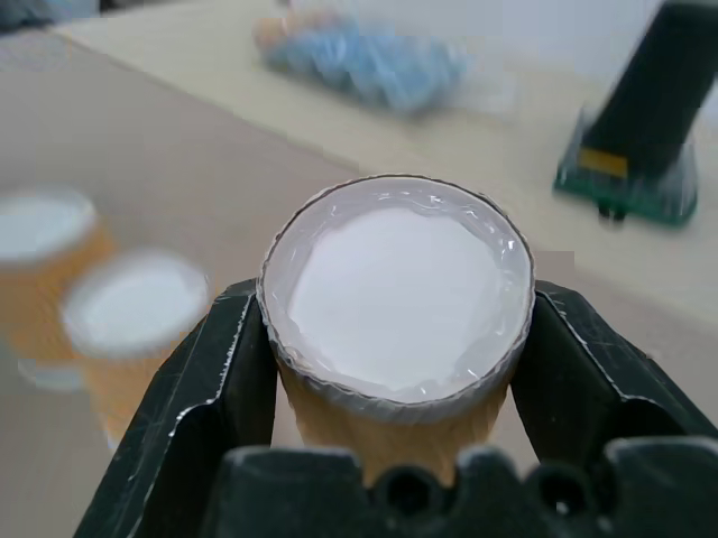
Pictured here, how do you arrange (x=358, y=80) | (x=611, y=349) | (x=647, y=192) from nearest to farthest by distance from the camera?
(x=611, y=349)
(x=647, y=192)
(x=358, y=80)

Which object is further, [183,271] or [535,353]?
[183,271]

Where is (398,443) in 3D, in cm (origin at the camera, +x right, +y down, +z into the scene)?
(0.8, 2.9, 7.3)

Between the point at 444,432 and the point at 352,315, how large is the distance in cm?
2.5

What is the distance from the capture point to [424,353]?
0.250 feet

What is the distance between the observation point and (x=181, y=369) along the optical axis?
64 millimetres

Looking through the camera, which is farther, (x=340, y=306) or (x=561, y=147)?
(x=561, y=147)

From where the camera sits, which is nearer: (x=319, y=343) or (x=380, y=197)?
(x=319, y=343)

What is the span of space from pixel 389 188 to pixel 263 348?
45mm

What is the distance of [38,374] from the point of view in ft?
0.726

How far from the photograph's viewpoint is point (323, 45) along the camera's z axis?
0.477m

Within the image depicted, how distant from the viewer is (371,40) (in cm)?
49.2

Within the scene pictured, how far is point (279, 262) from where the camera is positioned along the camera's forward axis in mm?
89

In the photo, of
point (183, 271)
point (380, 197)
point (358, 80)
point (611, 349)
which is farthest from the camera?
point (358, 80)

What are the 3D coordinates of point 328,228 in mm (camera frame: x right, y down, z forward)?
(-5, -8, 95)

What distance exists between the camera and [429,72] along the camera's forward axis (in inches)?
19.40

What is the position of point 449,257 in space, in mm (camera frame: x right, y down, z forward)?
(19, -2, 87)

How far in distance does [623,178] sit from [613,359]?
0.379m

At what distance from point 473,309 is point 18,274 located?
0.635 feet

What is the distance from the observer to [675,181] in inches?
15.51

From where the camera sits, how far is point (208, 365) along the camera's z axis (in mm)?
64

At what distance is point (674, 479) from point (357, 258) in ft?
0.194
